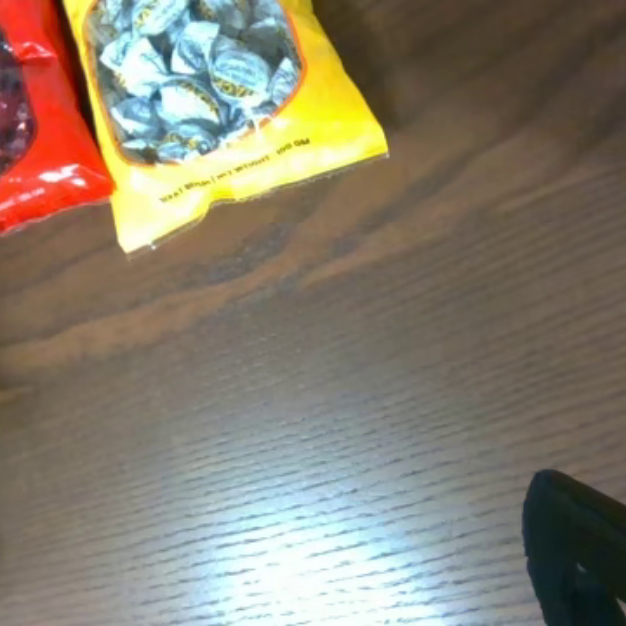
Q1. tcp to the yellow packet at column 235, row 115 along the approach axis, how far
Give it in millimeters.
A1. Around 140 mm forward.

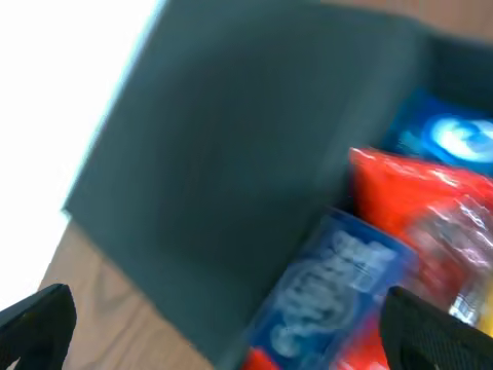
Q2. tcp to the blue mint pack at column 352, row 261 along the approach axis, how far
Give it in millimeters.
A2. Around 53 mm forward.

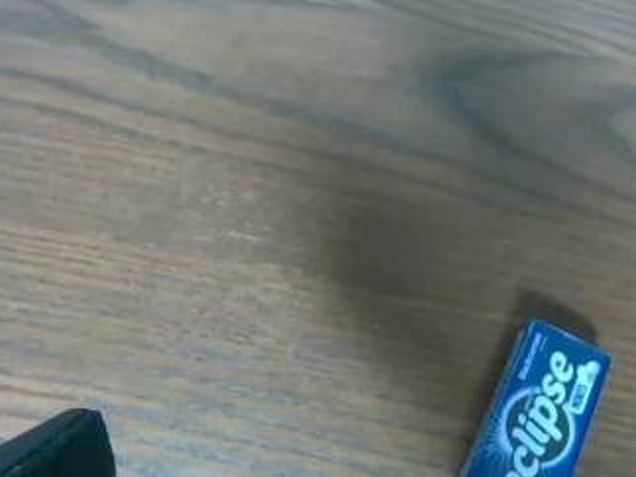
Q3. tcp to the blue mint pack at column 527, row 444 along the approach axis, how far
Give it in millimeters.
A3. Around 117 mm forward.

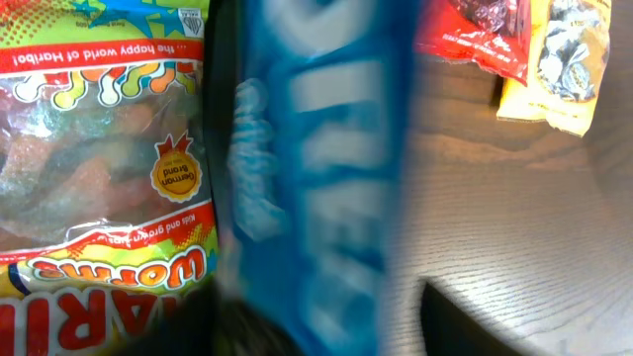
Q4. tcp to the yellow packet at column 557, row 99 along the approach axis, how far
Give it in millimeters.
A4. Around 184 mm forward.

